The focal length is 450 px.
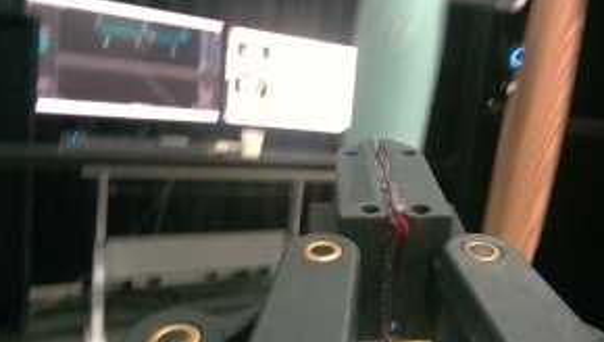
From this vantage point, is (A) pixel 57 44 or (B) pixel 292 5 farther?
(B) pixel 292 5

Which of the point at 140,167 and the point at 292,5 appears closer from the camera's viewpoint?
the point at 140,167

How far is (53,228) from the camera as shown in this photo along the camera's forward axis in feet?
6.169

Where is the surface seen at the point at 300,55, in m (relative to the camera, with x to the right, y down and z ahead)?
(-0.001, -0.441, 1.725)

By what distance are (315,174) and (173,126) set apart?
0.613 meters

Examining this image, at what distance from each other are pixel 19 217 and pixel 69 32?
1.927 ft

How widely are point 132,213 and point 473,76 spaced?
1.376 m

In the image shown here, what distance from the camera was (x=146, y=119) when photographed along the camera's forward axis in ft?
5.119

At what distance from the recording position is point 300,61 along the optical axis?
1730 mm

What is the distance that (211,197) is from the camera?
194.0 cm

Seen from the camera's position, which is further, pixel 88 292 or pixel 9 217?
pixel 88 292

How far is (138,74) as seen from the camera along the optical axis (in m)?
1.516

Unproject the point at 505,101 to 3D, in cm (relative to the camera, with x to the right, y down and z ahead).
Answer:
(66.8, -22.9, 143.8)

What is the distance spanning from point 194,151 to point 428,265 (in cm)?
149.5

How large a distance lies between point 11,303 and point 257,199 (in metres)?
0.945

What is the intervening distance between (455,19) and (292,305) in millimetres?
1641

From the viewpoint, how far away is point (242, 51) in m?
1.640

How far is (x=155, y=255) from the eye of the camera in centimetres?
168.8

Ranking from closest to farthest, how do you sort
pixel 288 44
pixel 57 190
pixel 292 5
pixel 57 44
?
pixel 57 44
pixel 288 44
pixel 57 190
pixel 292 5

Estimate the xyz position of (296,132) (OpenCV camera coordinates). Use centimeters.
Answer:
(-1.7, -15.8, 186.3)

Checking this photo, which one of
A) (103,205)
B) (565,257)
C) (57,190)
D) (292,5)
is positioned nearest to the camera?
(565,257)

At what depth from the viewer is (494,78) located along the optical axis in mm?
1448

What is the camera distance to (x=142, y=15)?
148.9 centimetres
